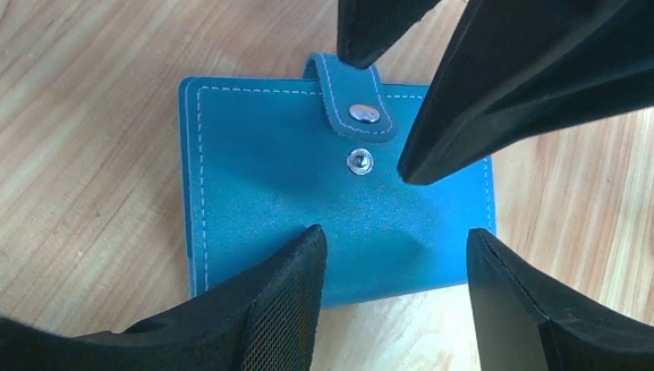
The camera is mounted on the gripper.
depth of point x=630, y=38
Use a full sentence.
The estimated depth of point x=630, y=38 from the camera is 0.075 m.
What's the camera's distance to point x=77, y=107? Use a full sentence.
Relative to the camera, point x=77, y=107 sits at a depth of 0.158 m.
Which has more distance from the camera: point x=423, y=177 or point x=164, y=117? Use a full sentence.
Depth comparison of point x=164, y=117 and point x=423, y=177: the farther is point x=164, y=117.
